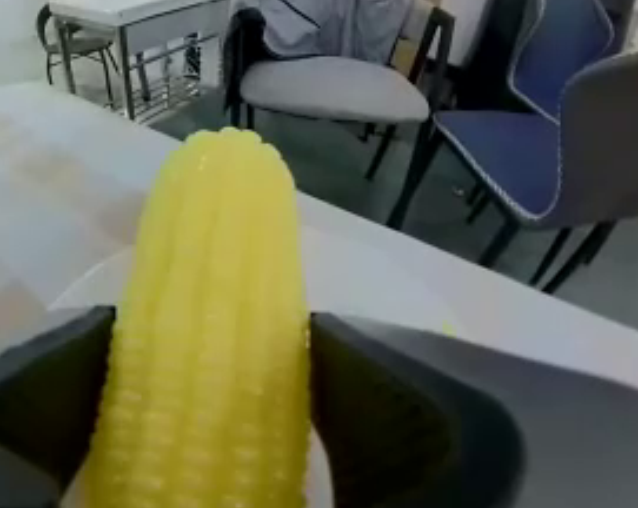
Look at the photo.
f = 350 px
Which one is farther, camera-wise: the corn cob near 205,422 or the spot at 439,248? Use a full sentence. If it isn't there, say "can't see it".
In this photo, of the corn cob near 205,422 and the spot at 439,248, the more distant one is the spot at 439,248.
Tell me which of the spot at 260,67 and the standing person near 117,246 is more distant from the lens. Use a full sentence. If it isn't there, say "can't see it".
can't see it
